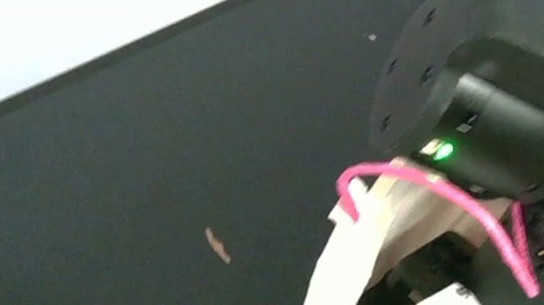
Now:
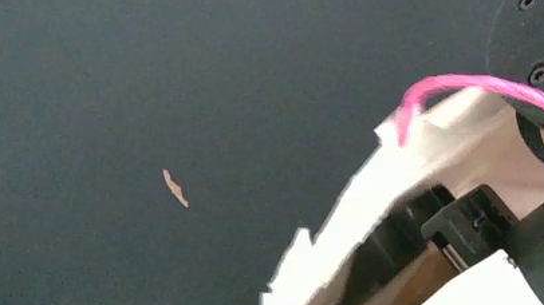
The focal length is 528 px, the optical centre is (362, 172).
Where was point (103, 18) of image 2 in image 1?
[146, 92]
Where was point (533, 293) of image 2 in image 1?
out of view
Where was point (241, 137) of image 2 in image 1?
[275, 191]
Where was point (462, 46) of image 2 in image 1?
hidden
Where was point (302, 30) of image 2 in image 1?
[326, 84]
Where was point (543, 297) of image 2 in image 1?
out of view
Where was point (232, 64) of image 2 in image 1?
[263, 124]
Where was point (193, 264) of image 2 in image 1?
out of view
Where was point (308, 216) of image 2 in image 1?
hidden
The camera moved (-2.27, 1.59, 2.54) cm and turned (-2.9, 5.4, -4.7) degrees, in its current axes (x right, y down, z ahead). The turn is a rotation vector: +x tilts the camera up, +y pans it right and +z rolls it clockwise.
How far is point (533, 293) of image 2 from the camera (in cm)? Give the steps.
Same point in image 1: out of view, so can't triangulate
Depth by eye ≈ 18.9 cm
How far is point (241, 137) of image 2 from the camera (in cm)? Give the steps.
Same point in image 1: (275, 191)
Lens distortion: small
Without the rotation = (275, 191) rotated by (2.9, -5.4, 4.7) degrees = (223, 155)
Disparity in x = 223 − 241 = -18 px
Pixels from centre = 223 − 362 = -139 px
Depth = (focal length × move right − pixels from centre × move ahead) ÷ disparity = (528 × (-2.27) − (-139) × 2.54) ÷ (-18) = (-1198.56 − (-353.06)) ÷ (-18) = -845.5 ÷ (-18) = 47.0 cm
